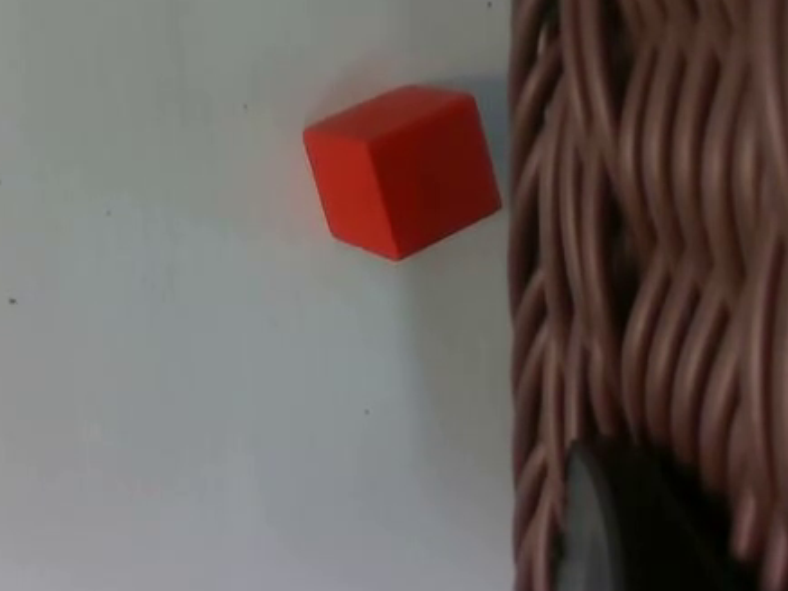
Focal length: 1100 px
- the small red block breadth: 0.040 meters
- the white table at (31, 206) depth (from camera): 0.232 meters
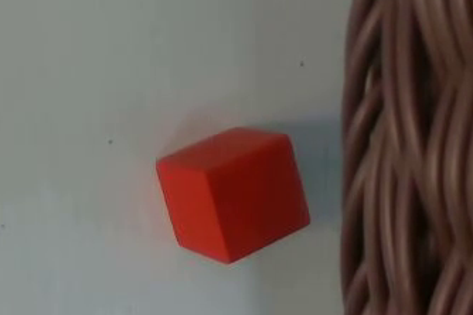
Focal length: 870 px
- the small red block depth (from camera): 0.236 meters
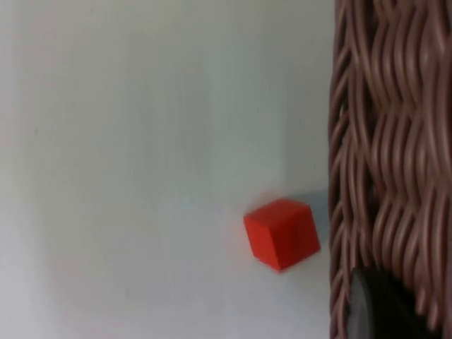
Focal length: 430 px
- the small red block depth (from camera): 0.235 meters
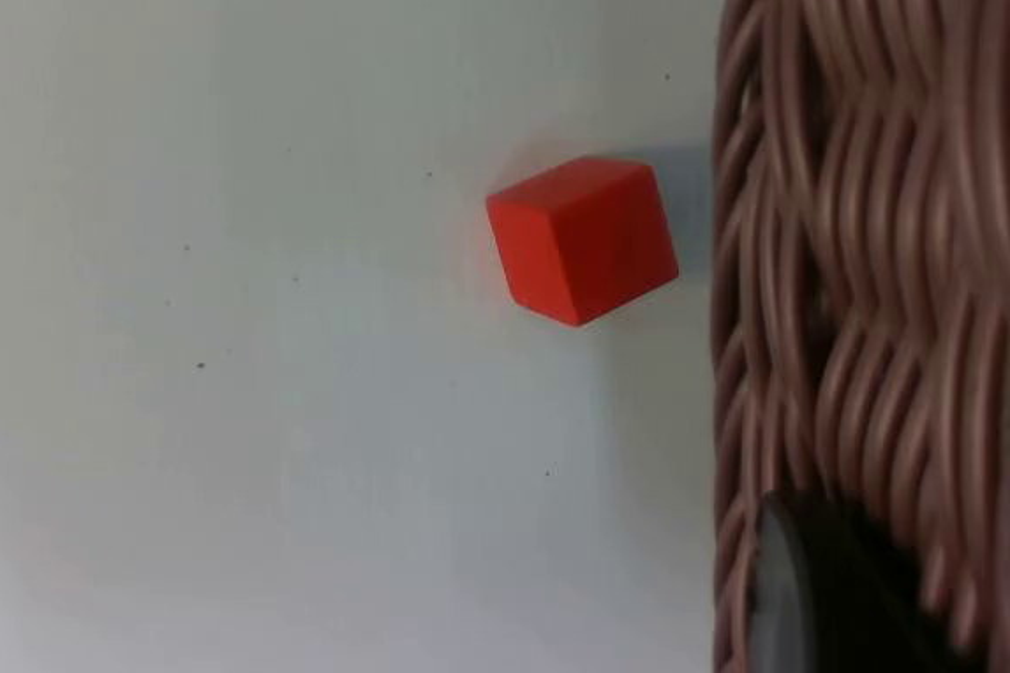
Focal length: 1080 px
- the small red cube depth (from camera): 0.236 meters
